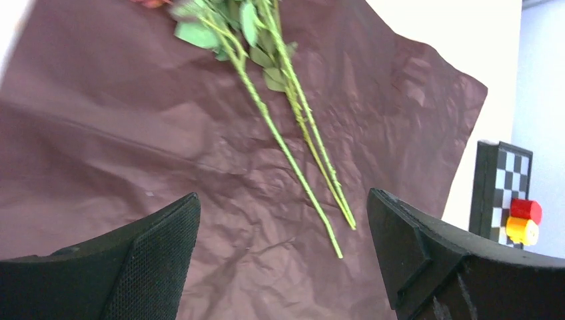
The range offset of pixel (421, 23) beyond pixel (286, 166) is 12.5 cm.
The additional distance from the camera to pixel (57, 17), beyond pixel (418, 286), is 10.7 cm.
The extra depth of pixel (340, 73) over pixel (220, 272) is 7.6 cm.
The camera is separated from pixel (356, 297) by 38.2 cm.
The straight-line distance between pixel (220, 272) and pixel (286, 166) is 12.4 cm.
